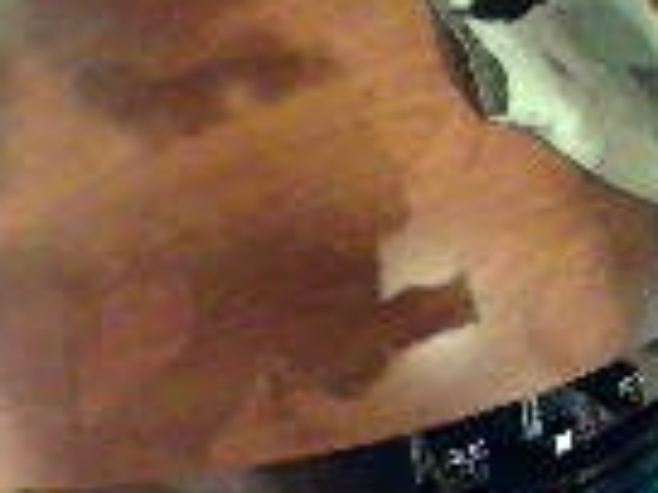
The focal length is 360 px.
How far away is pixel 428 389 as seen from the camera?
0.263 m

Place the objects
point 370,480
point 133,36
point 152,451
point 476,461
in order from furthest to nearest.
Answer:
point 370,480, point 476,461, point 133,36, point 152,451

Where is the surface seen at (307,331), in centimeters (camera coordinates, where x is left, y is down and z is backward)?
(1.4, 5.9, -26.3)

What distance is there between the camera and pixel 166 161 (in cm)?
26.9

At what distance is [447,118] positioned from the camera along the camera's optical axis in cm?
27.7

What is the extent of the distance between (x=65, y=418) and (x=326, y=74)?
374 mm

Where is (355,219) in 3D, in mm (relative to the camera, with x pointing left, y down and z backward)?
(-18, -18, -270)

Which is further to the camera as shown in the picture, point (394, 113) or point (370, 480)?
point (370, 480)

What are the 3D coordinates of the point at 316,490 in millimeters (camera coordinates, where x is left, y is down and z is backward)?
(-21, 710, -963)

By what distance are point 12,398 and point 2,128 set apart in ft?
0.970

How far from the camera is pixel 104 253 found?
26.2cm

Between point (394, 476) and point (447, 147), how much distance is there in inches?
39.43

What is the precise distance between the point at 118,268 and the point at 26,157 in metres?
0.155

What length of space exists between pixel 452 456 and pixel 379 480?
763 mm

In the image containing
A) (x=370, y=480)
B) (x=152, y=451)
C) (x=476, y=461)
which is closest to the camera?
(x=152, y=451)

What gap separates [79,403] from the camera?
0.822 feet

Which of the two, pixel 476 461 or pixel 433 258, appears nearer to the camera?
pixel 433 258

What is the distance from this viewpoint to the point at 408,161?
274 millimetres

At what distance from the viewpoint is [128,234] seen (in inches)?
10.40

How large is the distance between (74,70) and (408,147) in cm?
28.6

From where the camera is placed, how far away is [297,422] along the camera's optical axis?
0.258 meters

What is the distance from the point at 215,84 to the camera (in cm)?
27.5

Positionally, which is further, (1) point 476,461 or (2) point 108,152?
(1) point 476,461
